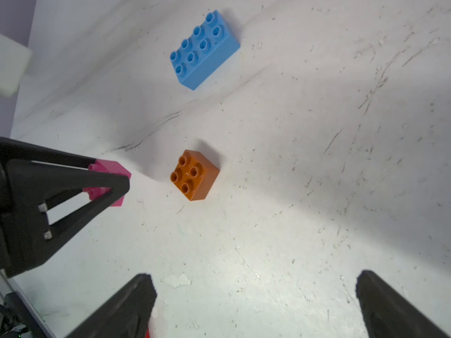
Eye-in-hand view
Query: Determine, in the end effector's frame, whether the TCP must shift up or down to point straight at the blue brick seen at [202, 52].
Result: Up.
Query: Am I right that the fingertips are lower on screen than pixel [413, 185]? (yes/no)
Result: Yes.
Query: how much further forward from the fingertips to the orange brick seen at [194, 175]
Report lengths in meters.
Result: About 0.102 meters.
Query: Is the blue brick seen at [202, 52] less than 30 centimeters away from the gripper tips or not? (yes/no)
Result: Yes.
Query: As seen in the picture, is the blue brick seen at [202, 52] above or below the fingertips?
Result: Above.
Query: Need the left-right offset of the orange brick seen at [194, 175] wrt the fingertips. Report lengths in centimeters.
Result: Left: 5.2 centimeters.
